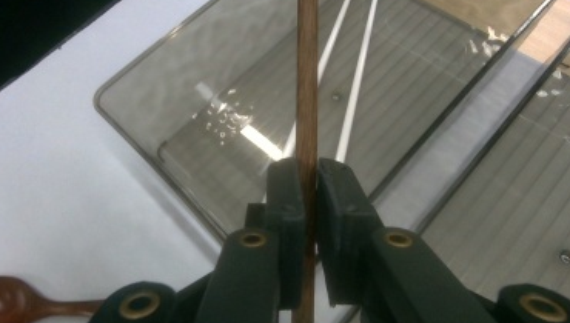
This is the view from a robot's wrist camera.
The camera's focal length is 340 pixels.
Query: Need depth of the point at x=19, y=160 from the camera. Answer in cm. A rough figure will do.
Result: Looks like 27 centimeters.
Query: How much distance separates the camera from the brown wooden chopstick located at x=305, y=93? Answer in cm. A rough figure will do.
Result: I'd say 9 centimeters.
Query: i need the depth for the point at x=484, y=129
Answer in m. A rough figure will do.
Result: Around 0.24 meters.
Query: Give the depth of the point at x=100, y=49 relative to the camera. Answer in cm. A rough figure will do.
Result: It's roughly 30 centimeters from the lens.
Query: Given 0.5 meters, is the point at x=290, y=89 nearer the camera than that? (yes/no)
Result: Yes
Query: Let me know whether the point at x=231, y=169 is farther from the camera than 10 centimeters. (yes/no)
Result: Yes
